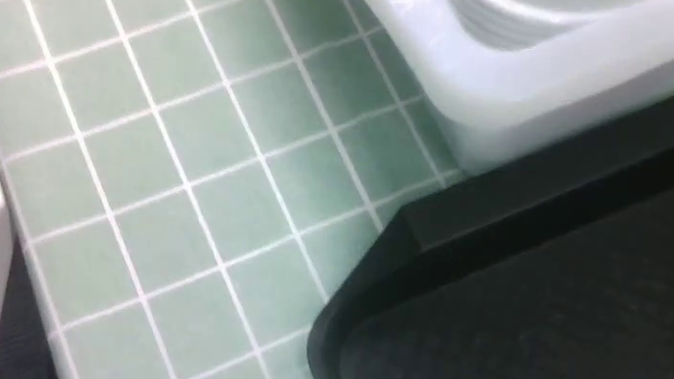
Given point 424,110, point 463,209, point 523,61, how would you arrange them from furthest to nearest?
1. point 424,110
2. point 463,209
3. point 523,61

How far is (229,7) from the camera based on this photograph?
505 millimetres

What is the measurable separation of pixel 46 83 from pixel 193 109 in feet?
0.26

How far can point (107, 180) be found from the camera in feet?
1.53

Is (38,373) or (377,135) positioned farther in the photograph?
(38,373)

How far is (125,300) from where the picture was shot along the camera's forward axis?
17.26 inches

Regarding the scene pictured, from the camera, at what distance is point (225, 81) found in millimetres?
485

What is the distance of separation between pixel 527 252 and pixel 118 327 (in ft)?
0.66

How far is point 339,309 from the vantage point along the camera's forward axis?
408mm

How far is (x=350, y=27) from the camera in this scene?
49.3 cm

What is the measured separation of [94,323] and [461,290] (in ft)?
0.58

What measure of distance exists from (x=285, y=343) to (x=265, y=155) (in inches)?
4.00

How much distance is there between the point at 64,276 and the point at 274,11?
180mm

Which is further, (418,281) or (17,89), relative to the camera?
(17,89)

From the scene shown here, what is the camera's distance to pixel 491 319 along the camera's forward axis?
0.41 m

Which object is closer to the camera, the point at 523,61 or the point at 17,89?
the point at 523,61

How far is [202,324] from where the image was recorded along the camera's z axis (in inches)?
16.91

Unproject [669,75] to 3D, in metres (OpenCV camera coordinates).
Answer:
(0.158, -0.055, 0.404)

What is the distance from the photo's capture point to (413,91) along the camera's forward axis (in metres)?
0.47

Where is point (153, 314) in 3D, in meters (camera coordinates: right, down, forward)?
(-0.088, 0.061, 0.434)

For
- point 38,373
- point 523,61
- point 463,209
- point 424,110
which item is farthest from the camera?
point 38,373

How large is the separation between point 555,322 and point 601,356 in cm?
2.8

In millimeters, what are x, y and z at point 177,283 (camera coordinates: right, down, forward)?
(-77, 47, 439)
